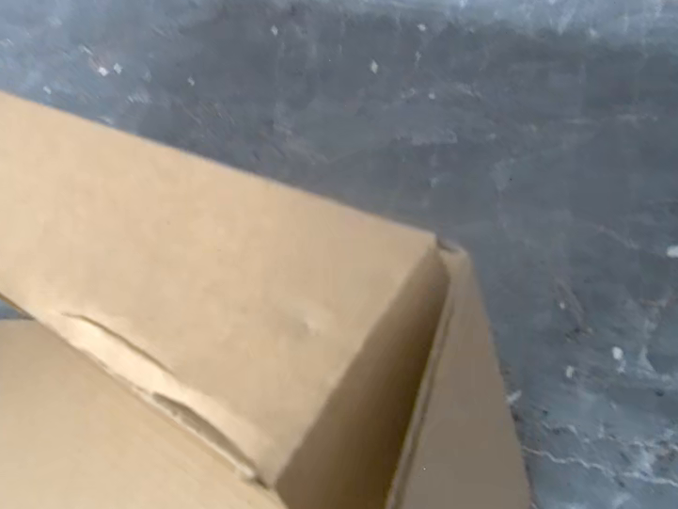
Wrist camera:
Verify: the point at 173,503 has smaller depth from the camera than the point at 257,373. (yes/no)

No.

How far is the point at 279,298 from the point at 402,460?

Approx. 30 mm.

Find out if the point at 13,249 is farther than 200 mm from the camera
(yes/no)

No.

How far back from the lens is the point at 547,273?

Approx. 261 mm.

